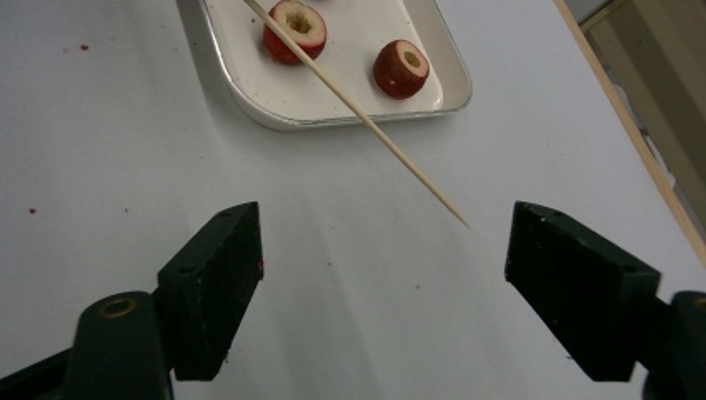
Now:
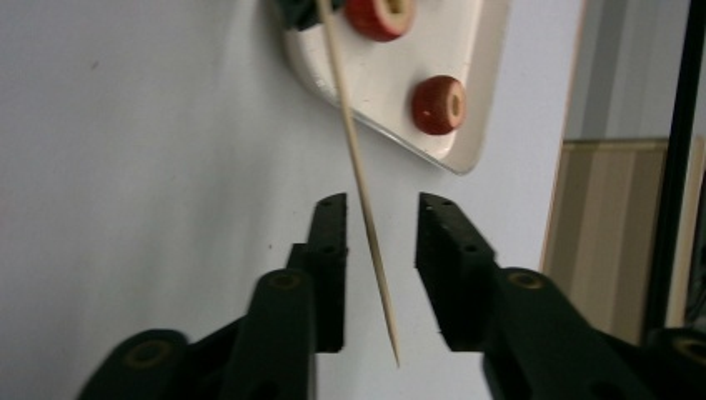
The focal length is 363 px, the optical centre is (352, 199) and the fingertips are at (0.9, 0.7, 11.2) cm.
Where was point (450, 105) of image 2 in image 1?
[406, 62]
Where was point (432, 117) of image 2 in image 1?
[398, 82]
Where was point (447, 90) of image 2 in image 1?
[395, 53]
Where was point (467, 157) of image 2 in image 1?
[461, 89]
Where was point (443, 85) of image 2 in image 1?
[390, 51]
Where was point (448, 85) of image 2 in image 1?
[395, 49]
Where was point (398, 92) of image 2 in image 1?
[361, 82]
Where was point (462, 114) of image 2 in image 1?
[423, 61]
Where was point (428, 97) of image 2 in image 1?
[385, 69]
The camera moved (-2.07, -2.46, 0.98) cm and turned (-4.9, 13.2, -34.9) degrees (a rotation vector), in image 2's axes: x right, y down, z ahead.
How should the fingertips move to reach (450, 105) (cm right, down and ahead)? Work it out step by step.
Match in image 1: (406, 62)
Lens distortion: small
Corrected for the turn = (406, 62) rotated by (4.9, -13.2, 34.9) degrees = (405, 64)
Parallax in x = 405 − 450 = -45 px
Pixels from centre = 405 − 352 = 53 px
Depth = (focal length × move right − pixels from centre × move ahead) ÷ parallax = (363 × (-2.07) − 53 × 0.98) ÷ (-45) = (-751.41 − 51.94) ÷ (-45) = -803.35 ÷ (-45) = 17.9 cm
Right of the camera = (x − centre x) × depth ÷ focal length = (450 − 352) × 17.9 ÷ 363 = 4.8 cm
Down from the camera = (y − centre y) × depth ÷ focal length = (105 − 199) × 17.9 ÷ 363 = -4.6 cm
Offset = (right, down, depth) − fingertips = (4.8, -4.6, 17.9) − (0.9, 0.7, 11.2) = (3.9, -5.3, 6.7) cm
Would the fingertips close on that exact spot? no
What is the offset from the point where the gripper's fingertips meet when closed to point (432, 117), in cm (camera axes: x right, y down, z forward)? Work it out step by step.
Match in image 1: (398, 82)
Lens distortion: small
Corrected for the turn = (398, 82) rotated by (4.9, -13.2, 34.9) degrees = (387, 75)
Parallax in x = 387 − 432 = -45 px
Pixels from centre = 387 − 352 = 35 px
Depth = (focal length × move right − pixels from centre × move ahead) ÷ parallax = (363 × (-2.07) − 35 × 0.98) ÷ (-45) = (-751.41 − 34.3) ÷ (-45) = -785.71 ÷ (-45) = 17.5 cm
Right of the camera = (x − centre x) × depth ÷ focal length = (432 − 352) × 17.5 ÷ 363 = 3.9 cm
Down from the camera = (y − centre y) × depth ÷ focal length = (117 − 199) × 17.5 ÷ 363 = -4.0 cm
Offset = (right, down, depth) − fingertips = (3.9, -4.0, 17.5) − (0.9, 0.7, 11.2) = (3.0, -4.7, 6.3) cm
Would the fingertips close on that exact spot? no
